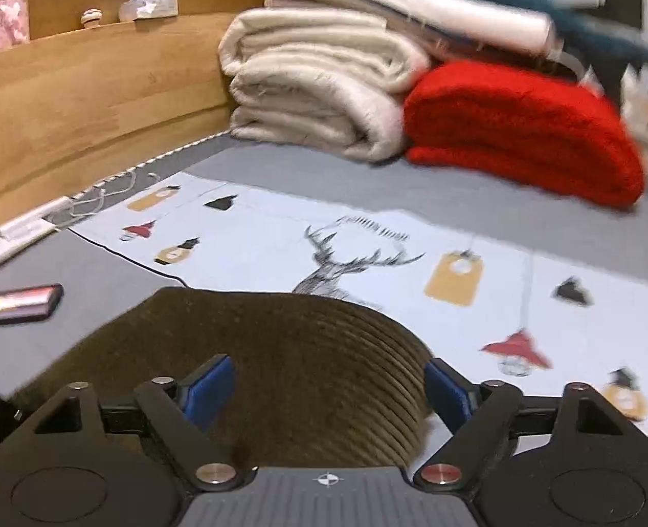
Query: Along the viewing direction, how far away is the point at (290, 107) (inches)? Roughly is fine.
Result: 39 inches.
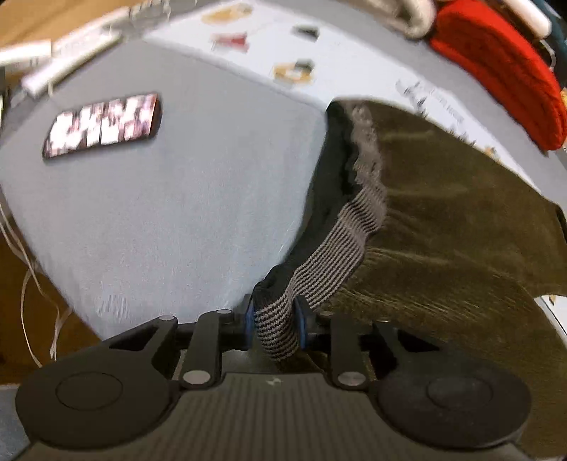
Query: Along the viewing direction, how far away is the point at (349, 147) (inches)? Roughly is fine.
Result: 10 inches.
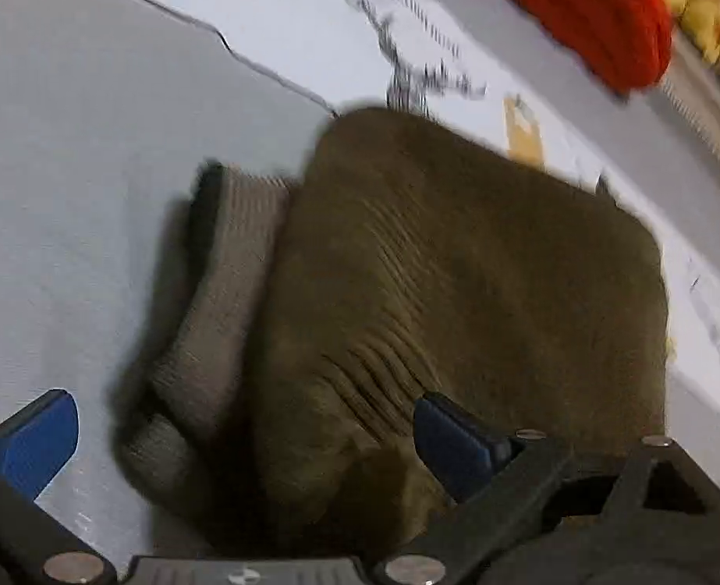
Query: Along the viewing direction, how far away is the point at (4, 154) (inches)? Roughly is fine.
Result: 9 inches.
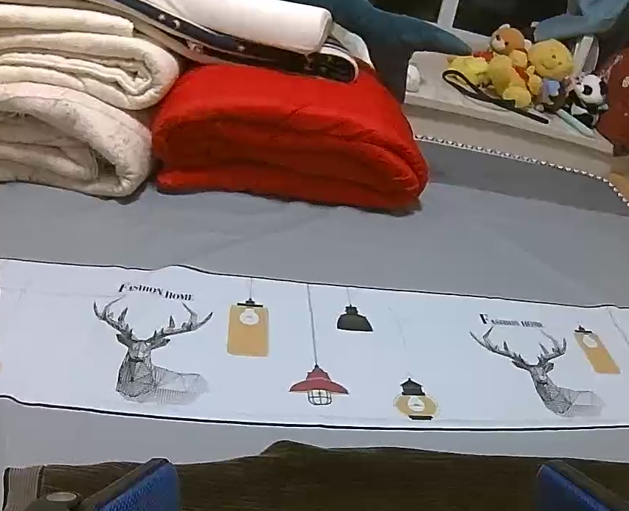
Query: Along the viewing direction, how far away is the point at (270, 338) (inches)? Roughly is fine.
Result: 32 inches.
